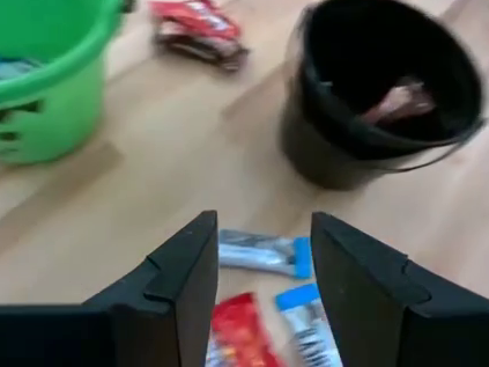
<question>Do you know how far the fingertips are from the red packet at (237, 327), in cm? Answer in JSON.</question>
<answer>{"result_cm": 19.0}</answer>
